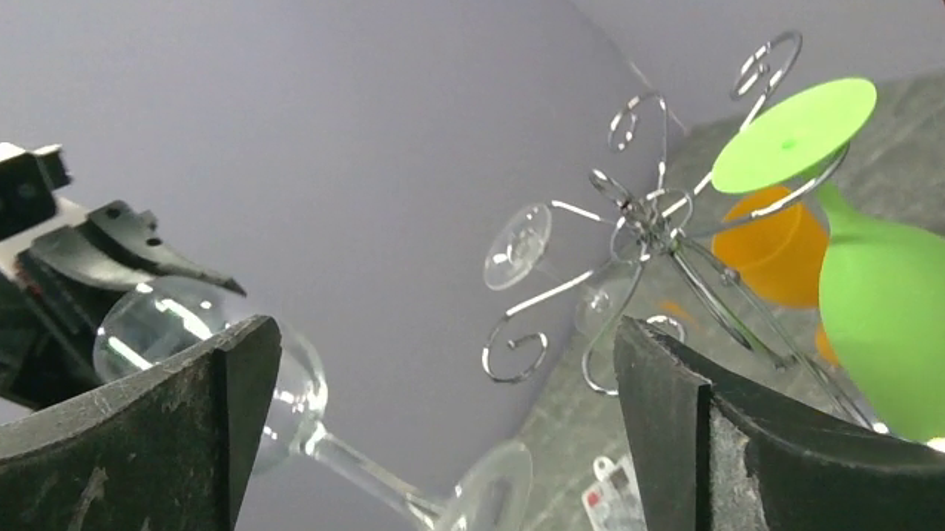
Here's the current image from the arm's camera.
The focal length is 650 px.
From the jaws, how far left or right is the orange cup at column 788, row 272? 0.260 meters to the right
Please tell me the depth of the orange cup at column 788, row 272 as seen from the camera. 0.515 meters
